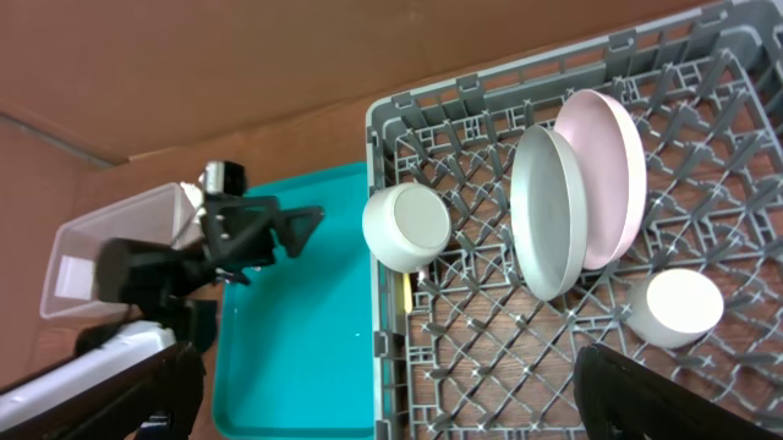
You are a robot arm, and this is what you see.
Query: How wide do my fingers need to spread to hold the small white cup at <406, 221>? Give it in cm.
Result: about 11.2 centimeters
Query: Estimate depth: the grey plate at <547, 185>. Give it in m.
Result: about 0.435 meters
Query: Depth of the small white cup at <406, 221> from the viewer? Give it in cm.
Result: about 48.0 centimeters
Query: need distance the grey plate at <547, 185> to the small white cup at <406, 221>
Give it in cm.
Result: about 16.4 centimeters
